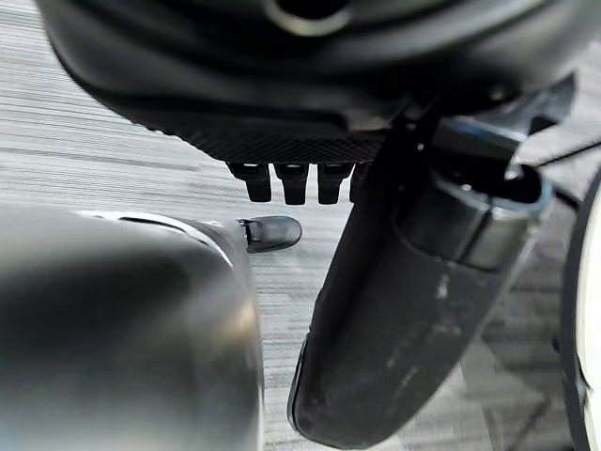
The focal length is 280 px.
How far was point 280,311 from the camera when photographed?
1.917 feet

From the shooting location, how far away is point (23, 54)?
54.4cm

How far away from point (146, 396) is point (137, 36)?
0.295 feet

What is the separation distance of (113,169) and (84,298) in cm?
59.5

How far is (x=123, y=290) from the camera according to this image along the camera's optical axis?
0.320 feet

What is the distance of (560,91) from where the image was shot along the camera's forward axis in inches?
1.82

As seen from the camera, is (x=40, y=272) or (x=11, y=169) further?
(x=11, y=169)

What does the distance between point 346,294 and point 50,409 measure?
0.239 feet

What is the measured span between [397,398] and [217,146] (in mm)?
74

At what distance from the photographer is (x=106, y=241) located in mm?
113

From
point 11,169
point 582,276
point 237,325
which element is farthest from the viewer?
point 11,169

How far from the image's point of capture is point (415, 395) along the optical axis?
63 millimetres

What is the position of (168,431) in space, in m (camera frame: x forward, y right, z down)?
(0.083, -0.043, 0.056)

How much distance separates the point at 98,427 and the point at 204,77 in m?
0.083

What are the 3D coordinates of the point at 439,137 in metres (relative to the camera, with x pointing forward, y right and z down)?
(0.047, 0.021, -0.017)

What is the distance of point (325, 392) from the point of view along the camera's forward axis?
0.233 feet

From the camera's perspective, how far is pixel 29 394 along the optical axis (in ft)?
0.206

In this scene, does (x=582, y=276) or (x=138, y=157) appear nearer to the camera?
(x=582, y=276)

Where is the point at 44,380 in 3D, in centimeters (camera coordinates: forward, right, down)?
(6.7, -6.5, 3.4)

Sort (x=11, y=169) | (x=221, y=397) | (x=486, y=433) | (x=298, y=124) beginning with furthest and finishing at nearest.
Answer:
1. (x=486, y=433)
2. (x=11, y=169)
3. (x=221, y=397)
4. (x=298, y=124)

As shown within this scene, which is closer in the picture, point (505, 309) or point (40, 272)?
point (40, 272)

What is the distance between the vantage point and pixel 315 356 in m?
0.071

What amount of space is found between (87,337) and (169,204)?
1.808 ft
